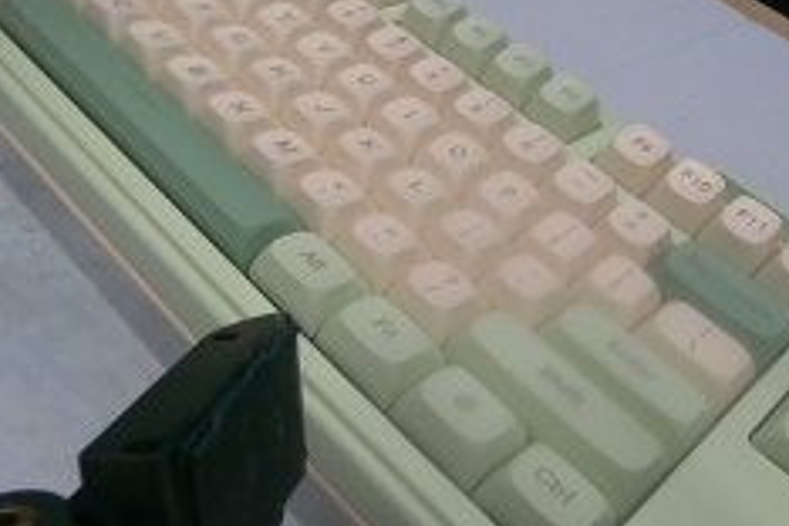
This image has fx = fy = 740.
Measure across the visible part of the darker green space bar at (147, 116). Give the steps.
True span ≈ 1.7 cm
Edge pixels: (119, 145), (167, 97)
Span in pixels = √((167 − 119)² + (145 − 97)²) = 68 px
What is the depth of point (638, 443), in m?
0.146
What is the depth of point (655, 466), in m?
0.145
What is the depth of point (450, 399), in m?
0.143
